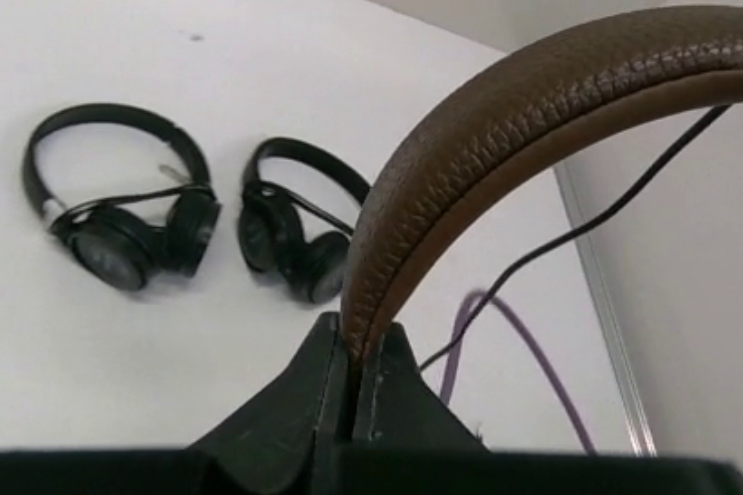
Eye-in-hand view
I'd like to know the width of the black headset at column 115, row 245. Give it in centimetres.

Around 17.1 centimetres across.

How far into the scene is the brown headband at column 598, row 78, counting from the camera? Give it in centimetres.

Its depth is about 10.7 centimetres.

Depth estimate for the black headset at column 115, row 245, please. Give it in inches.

20.2 inches from the camera.

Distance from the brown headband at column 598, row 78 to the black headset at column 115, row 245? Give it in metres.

approx 0.467 metres

